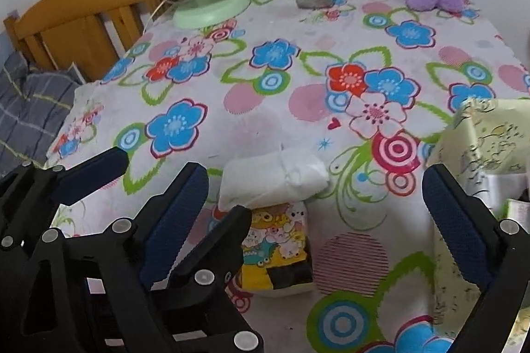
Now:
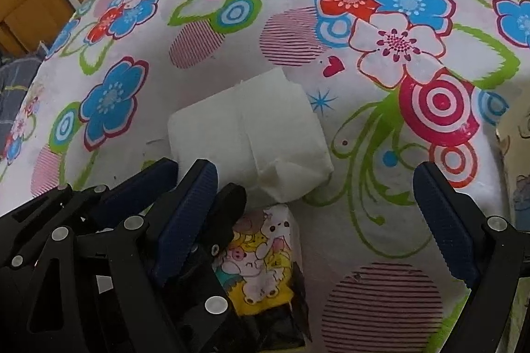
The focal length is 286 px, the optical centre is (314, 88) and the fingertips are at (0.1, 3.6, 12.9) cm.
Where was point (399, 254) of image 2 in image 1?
[363, 228]
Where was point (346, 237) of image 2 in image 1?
[333, 217]
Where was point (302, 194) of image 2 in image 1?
[311, 195]
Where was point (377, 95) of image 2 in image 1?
[359, 142]
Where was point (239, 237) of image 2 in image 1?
[272, 218]
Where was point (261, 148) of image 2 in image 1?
[293, 174]
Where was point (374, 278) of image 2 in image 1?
[347, 241]
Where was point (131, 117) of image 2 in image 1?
[194, 140]
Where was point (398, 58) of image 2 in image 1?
[375, 122]
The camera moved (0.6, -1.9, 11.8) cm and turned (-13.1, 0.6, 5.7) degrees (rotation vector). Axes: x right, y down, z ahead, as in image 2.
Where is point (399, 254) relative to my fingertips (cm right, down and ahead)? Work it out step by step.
Same point in image 1: (363, 228)
Lens distortion: large, but it mostly cancels out here
With the camera's turn undone = (363, 228) rotated by (13.1, -0.6, -5.7) degrees = (366, 149)
Shift in y = 149 - 254 = -105 px
Pixels from centre = 149 - 88 = 61 px
Depth = (focal length * move down - pixels from centre * move ahead) / shift = (286 * (-1.9) - 61 * 11.8) / (-105) = (-543.4 - 719.8) / (-105) = -1263.2 / (-105) = 12.0 cm
Right of the camera ~ 4.2 cm
Down from the camera ~ 8.3 cm
Offset = (right, down, depth) - fingertips = (4.2, 8.3, 12.0) - (0.1, 3.6, 12.9) = (4.1, 4.7, -0.9) cm
Between the fingers? no
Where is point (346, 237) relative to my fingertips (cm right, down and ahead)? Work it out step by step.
Same point in image 1: (333, 217)
Lens distortion: large, but it mostly cancels out here
With the camera's turn undone = (333, 217) rotated by (13.1, -0.6, -5.7) degrees = (337, 142)
Shift in y = 142 - 237 = -95 px
Pixels from centre = 142 - 88 = 54 px
Depth = (focal length * move down - pixels from centre * move ahead) / shift = (286 * (-1.9) - 54 * 11.8) / (-95) = (-543.4 - 637.2) / (-95) = -1180.6 / (-95) = 12.4 cm
Right of the camera ~ 1.6 cm
Down from the camera ~ 7.2 cm
Offset = (right, down, depth) - fingertips = (1.6, 7.2, 12.4) - (0.1, 3.6, 12.9) = (1.5, 3.6, -0.5) cm
Between the fingers? no
